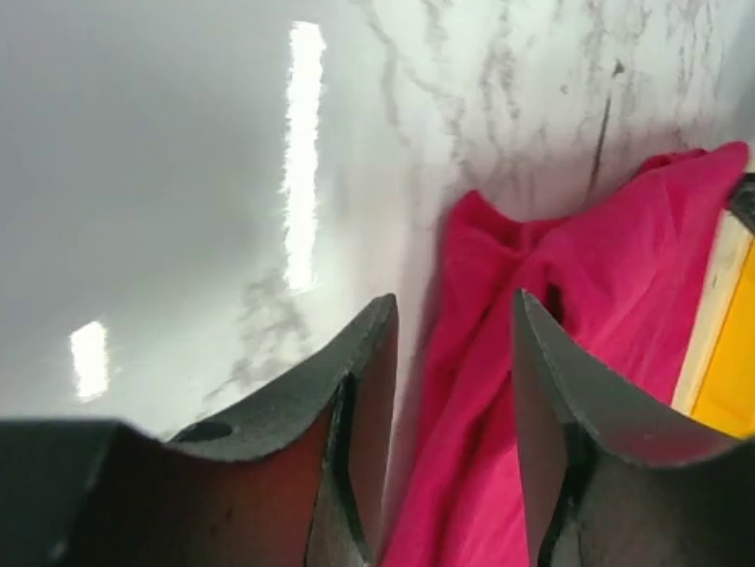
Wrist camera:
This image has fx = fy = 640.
1. Need the left-right offset of the red cloth at 627,262 wrt the fingertips. Use millimeters. Answer in JSON. Positive means right.
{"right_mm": 56}
2. Along the approach vector, what's the offset from the TCP to the red cloth at 627,262 in millimeters? Answer in JSON.
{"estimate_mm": 39}
